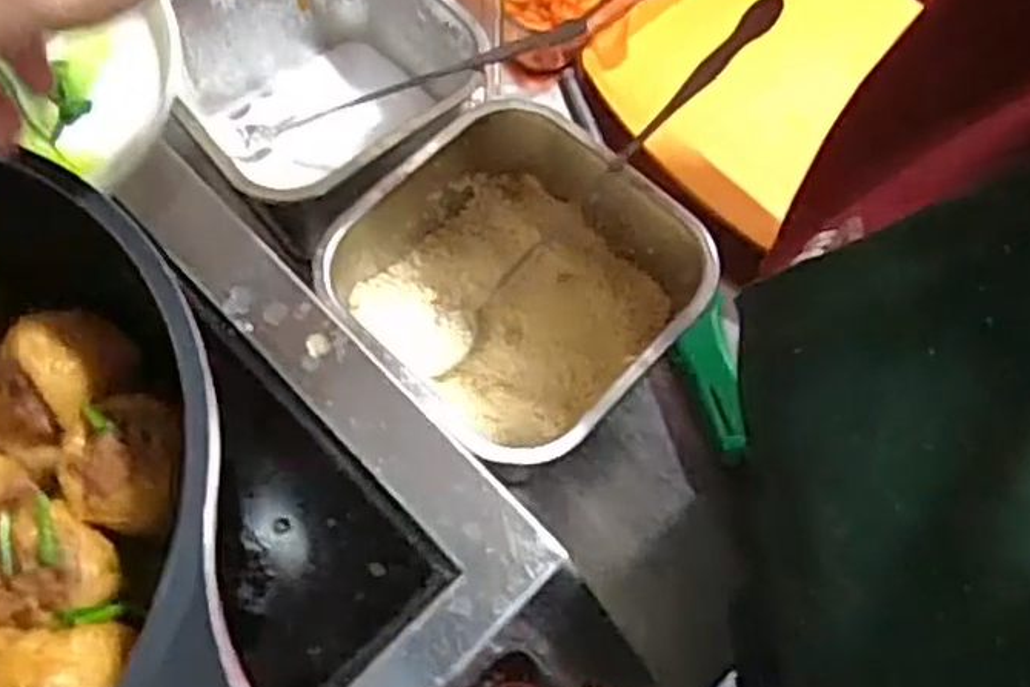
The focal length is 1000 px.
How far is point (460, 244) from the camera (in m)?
0.456
